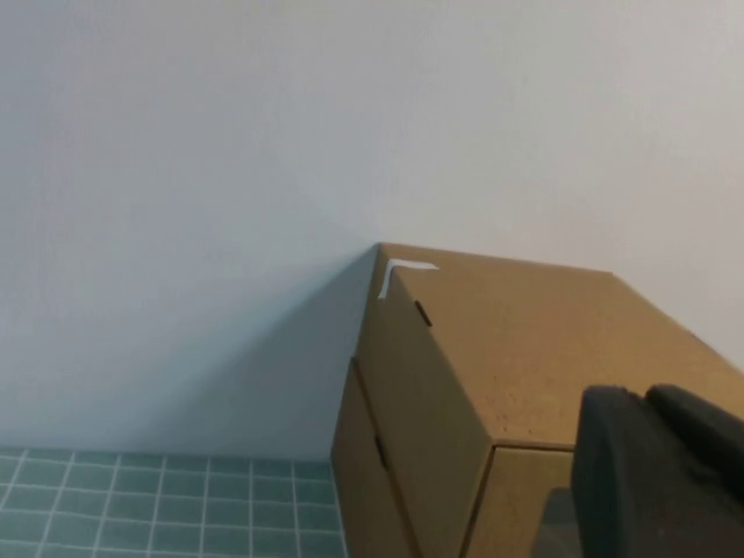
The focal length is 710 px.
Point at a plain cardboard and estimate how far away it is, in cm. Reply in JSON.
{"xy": [481, 349], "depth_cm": 55.2}
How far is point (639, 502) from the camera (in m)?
0.082
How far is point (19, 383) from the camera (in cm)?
72.3
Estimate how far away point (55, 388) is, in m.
0.733
